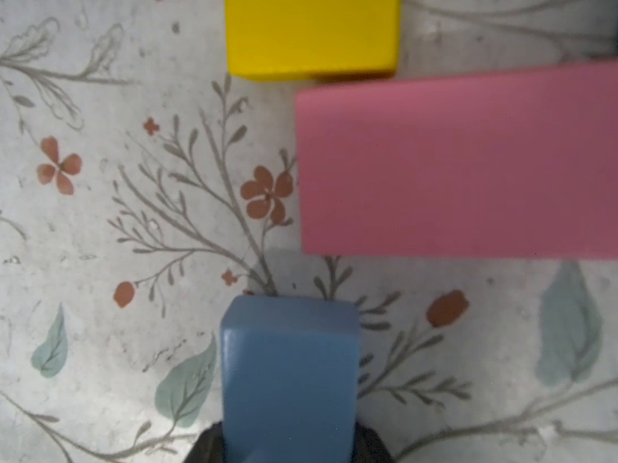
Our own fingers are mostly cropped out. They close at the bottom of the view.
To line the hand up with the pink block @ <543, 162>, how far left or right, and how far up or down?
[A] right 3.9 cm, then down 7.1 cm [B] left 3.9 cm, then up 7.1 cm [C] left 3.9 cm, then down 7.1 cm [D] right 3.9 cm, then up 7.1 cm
D
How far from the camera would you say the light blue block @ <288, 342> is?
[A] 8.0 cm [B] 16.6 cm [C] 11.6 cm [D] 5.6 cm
A
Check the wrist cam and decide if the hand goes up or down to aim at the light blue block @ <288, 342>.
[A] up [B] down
A
